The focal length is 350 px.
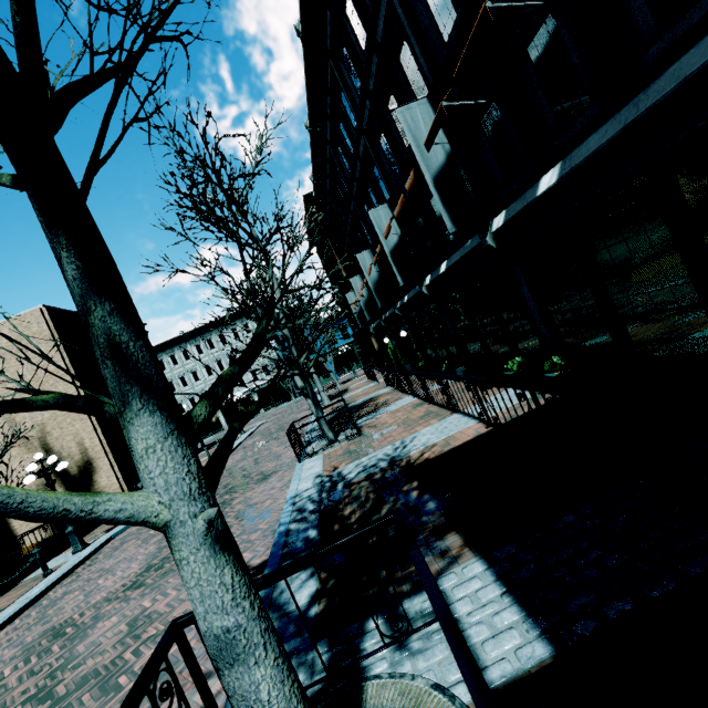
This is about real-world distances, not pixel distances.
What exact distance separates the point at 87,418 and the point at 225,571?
22611mm

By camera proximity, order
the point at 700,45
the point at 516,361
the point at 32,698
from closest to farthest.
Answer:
the point at 700,45 → the point at 32,698 → the point at 516,361

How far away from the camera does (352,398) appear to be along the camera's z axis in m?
20.4

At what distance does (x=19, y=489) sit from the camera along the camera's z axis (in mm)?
1370

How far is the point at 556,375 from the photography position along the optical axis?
684cm

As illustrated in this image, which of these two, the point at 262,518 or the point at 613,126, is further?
the point at 262,518

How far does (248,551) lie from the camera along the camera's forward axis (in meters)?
6.52

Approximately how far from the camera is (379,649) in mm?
2939

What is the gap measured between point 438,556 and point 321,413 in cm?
760

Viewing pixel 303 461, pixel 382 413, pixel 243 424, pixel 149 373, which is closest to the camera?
pixel 149 373

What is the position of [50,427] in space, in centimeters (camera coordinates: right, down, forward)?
(-1654, 401, 1928)

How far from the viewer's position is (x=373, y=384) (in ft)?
74.4

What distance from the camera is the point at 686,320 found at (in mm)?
4812

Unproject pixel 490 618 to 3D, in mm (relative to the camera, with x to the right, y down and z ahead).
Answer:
(1104, 2140, 2859)

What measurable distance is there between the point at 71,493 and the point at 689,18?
247 inches

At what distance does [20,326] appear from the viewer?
1931cm

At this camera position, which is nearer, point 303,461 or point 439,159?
point 439,159

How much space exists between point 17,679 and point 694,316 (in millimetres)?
11407

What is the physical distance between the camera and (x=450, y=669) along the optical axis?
2.60m

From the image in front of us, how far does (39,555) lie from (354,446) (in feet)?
34.1

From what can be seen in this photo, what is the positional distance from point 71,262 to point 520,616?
3.91 metres

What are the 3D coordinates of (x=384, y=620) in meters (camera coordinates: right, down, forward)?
(0.29, 2.50, 3.33)

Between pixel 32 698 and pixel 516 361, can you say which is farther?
pixel 516 361
